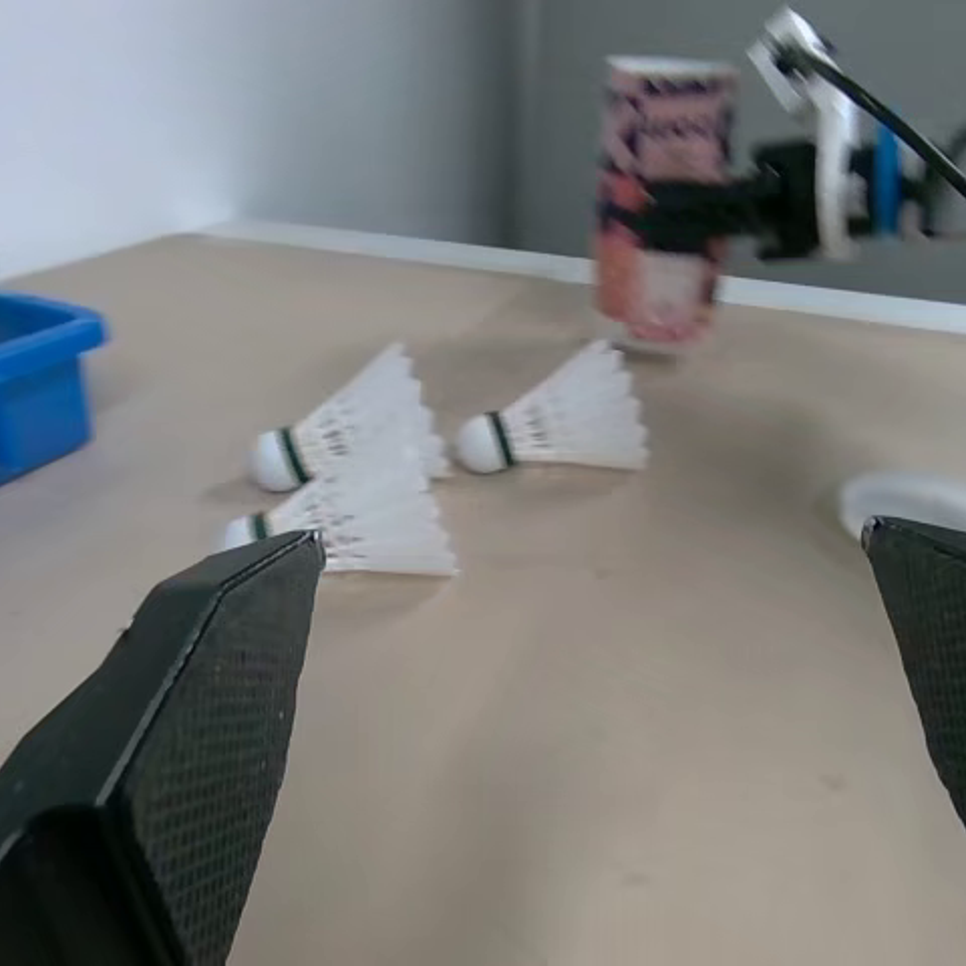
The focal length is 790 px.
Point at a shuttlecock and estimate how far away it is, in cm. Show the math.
Position in the image: (379, 407)
Edges: (252, 476), (425, 407)
Apparent size = √((425 − 252)² + (476 − 407)²) = 186 px
Actual size ≈ 7.5 cm
Depth = focal length × actual size ÷ apparent size = 790 × 7.5 ÷ 186 = 31.9 cm
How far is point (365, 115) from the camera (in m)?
0.916
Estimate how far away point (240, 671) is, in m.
0.076
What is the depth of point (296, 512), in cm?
27.2
